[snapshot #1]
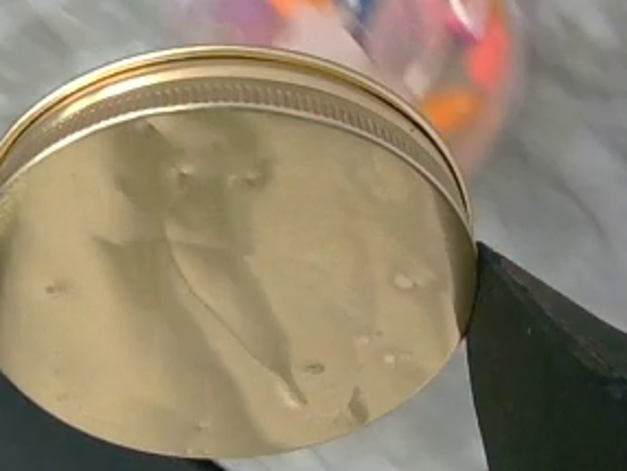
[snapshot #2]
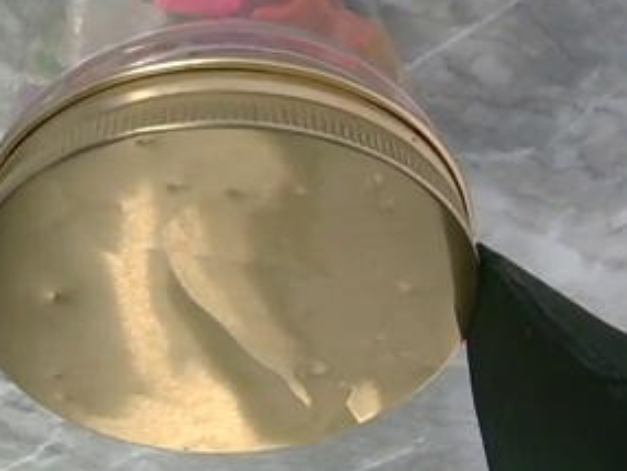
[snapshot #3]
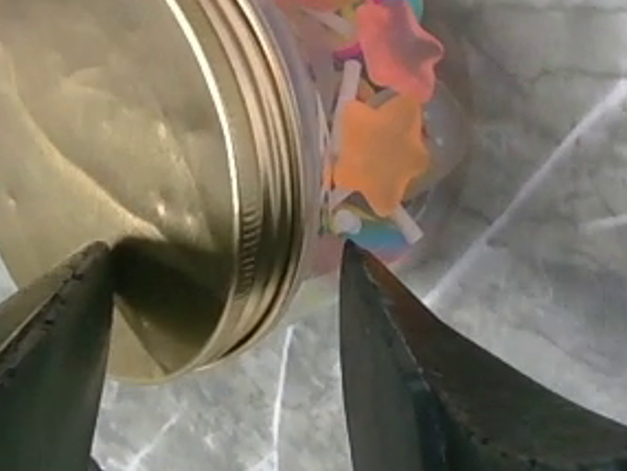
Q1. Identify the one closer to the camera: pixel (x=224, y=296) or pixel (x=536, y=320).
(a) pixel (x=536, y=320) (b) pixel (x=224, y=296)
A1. (b)

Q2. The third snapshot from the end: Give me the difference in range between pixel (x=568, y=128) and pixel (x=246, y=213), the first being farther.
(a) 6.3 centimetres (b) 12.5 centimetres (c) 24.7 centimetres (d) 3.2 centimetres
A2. (b)

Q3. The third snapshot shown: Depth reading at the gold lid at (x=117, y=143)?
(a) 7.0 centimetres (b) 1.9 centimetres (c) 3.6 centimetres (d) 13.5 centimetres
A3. (d)

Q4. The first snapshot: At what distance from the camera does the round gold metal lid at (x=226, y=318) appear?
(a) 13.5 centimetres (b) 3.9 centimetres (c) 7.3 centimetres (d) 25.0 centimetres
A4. (a)

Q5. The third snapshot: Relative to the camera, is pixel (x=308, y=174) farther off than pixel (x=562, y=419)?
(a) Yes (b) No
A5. (a)

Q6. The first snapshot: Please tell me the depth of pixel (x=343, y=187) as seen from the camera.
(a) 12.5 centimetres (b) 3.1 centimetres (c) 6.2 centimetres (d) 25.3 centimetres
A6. (a)

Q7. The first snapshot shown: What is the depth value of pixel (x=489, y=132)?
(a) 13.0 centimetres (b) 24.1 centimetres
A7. (b)

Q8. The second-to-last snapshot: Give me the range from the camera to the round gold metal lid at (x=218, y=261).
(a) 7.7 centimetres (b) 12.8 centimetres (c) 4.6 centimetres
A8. (b)

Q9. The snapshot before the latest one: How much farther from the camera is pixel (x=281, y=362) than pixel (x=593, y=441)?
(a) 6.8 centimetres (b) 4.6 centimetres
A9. (b)

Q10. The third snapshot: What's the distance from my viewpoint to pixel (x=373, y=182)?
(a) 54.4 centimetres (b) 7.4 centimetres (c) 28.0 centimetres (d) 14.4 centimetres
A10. (d)

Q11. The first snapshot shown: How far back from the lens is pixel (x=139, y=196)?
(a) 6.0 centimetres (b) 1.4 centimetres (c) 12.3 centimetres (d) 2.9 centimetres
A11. (c)

